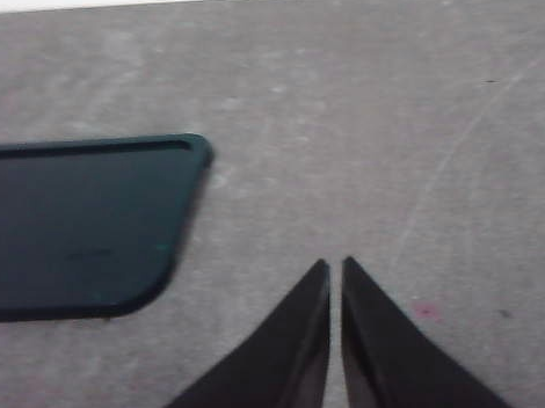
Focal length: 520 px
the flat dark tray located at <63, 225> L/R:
Left
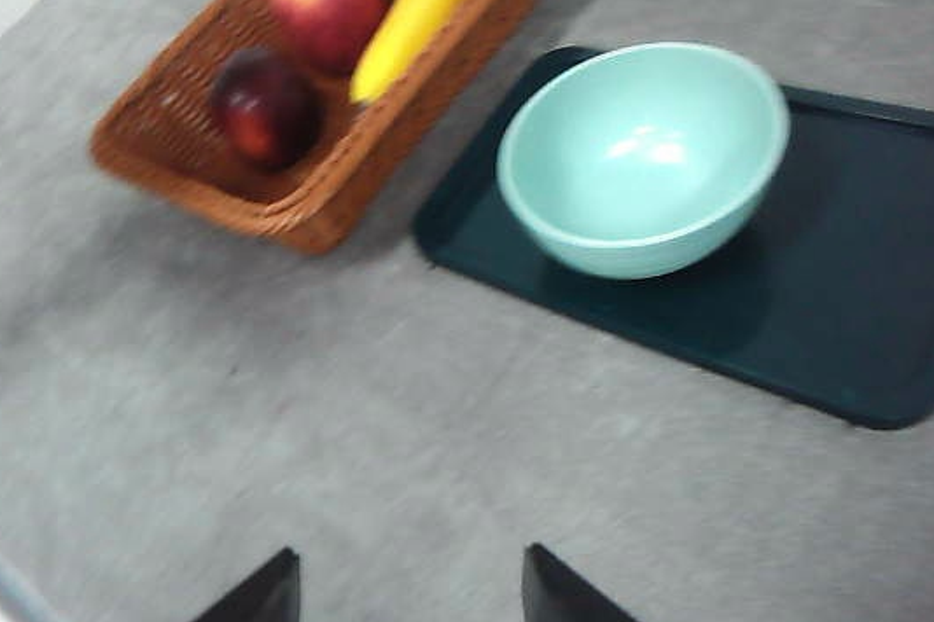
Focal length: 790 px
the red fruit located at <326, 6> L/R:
Left
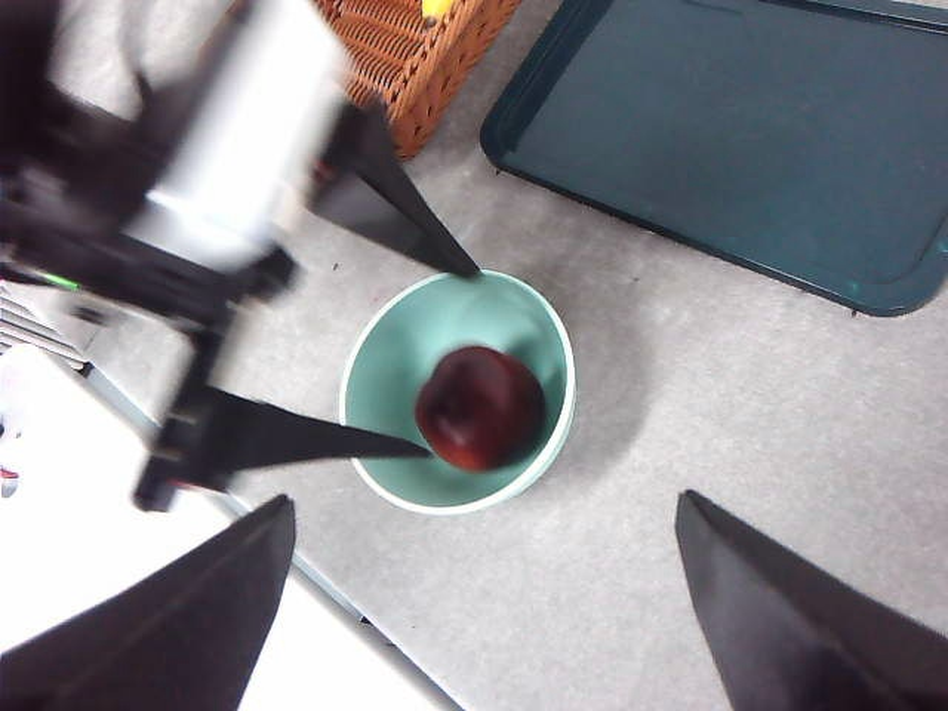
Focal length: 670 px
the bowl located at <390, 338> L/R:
Left
